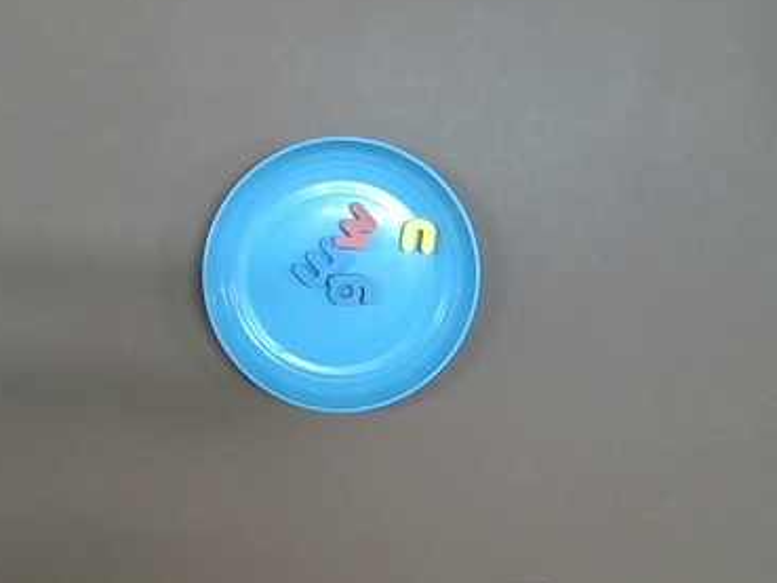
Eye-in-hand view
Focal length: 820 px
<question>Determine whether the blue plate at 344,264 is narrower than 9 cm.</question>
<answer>Nope</answer>
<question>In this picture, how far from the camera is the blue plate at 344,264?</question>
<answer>0.598 m</answer>
